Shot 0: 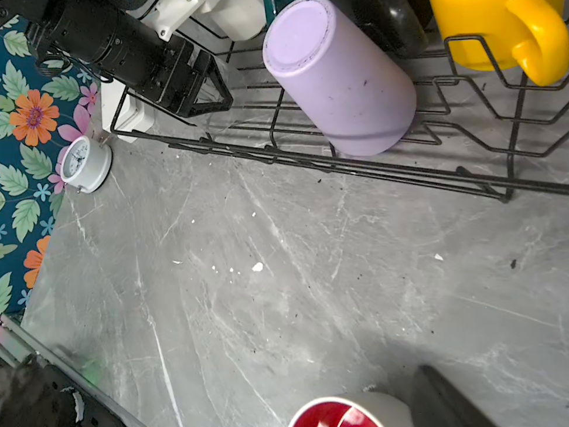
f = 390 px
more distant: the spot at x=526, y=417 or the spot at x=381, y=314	spot at x=381, y=314
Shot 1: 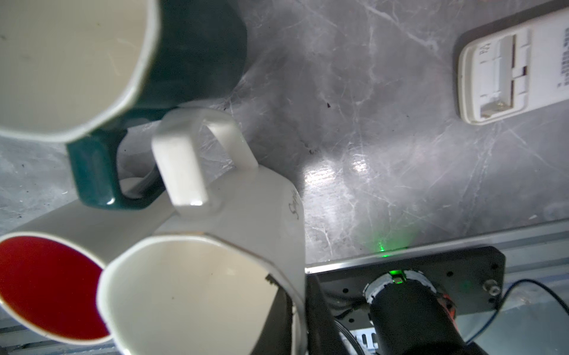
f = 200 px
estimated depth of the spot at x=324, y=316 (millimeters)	66
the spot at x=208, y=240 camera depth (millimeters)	68
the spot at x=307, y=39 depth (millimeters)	143
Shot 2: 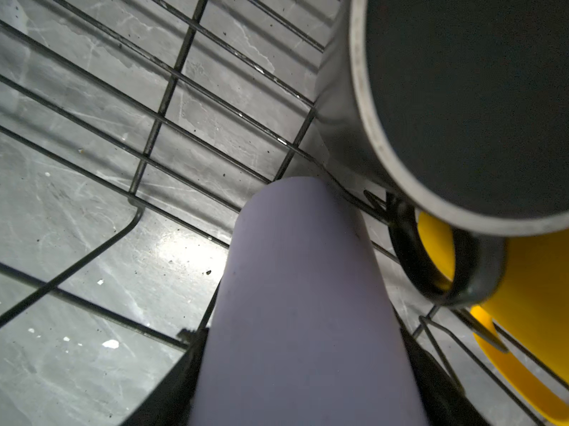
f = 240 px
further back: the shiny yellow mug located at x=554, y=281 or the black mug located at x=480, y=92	shiny yellow mug
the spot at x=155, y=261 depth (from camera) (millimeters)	197
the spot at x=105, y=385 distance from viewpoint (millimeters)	233
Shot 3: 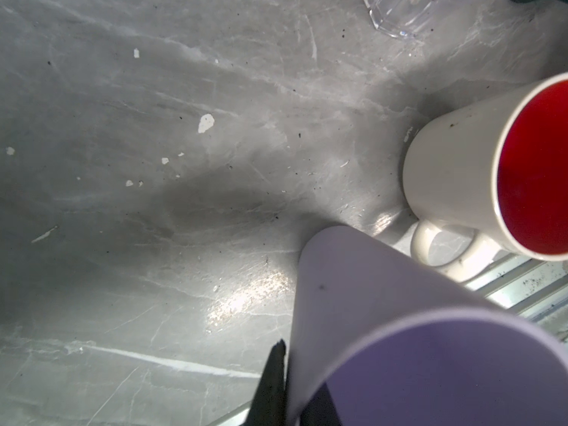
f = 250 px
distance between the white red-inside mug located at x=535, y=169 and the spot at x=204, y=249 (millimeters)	227
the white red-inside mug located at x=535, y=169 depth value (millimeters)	159
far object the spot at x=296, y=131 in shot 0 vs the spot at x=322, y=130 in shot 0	spot at x=296, y=131 in shot 0
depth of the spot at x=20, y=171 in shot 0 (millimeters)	704
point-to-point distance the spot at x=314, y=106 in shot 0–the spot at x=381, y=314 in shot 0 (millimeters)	175
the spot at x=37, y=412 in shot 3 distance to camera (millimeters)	187
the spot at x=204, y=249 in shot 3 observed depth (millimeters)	185
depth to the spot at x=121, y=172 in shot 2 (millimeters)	178
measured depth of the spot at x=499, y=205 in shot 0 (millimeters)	334
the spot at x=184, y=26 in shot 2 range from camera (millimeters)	149
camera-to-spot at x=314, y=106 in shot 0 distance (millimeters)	300
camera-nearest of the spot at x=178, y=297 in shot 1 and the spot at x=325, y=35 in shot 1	spot at x=178, y=297 in shot 1
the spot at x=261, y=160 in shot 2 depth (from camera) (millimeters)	170
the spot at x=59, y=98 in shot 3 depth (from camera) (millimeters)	165
